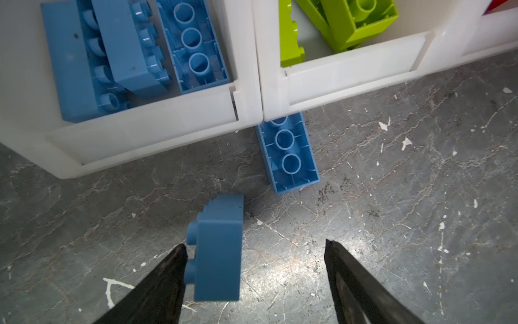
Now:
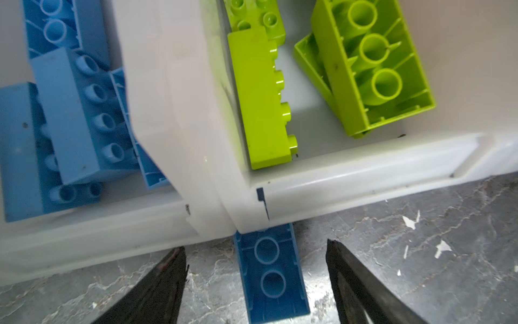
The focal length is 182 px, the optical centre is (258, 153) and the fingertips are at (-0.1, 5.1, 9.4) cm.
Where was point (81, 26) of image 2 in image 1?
out of view
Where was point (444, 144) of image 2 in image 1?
[405, 41]
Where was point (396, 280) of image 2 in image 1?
[376, 168]
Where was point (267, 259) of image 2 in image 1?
[285, 146]
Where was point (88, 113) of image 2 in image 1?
[136, 25]
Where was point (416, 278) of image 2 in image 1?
[390, 166]
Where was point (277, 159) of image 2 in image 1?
[292, 59]
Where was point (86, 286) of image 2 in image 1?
[124, 200]
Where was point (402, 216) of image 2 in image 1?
[378, 122]
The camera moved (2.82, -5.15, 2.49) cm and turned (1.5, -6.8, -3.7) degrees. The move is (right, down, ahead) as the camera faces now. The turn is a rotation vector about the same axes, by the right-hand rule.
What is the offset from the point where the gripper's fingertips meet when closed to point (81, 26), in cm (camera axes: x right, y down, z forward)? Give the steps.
Match in image 1: out of view, so can't triangulate
Depth by eye ≈ 10.3 cm
Right of the camera ≈ -10.1 cm
Down from the camera ≈ -6.8 cm
From the fingertips = (right, down, depth) − fingertips = (-10.1, -6.8, 10.3) − (-0.1, 5.1, 9.4) = (-10.0, -11.9, 0.9) cm
Is that point where the fingertips would close? no
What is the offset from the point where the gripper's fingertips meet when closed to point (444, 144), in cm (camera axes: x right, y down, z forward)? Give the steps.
Match in image 1: (405, 41)
Lens distortion: small, but non-square pixels can throw off triangulation
Depth by eye ≈ 7.4 cm
Right of the camera = (x − centre x) × depth ÷ focal length = (444 − 258) × 7.4 ÷ 182 = 7.6 cm
Down from the camera = (y − centre y) × depth ÷ focal length = (144 − 153) × 7.4 ÷ 182 = -0.4 cm
From the fingertips = (right, down, depth) − fingertips = (7.6, -0.4, 7.4) − (-0.1, 5.1, 9.4) = (7.7, -5.5, -2.0) cm
Is that point where the fingertips would close? no
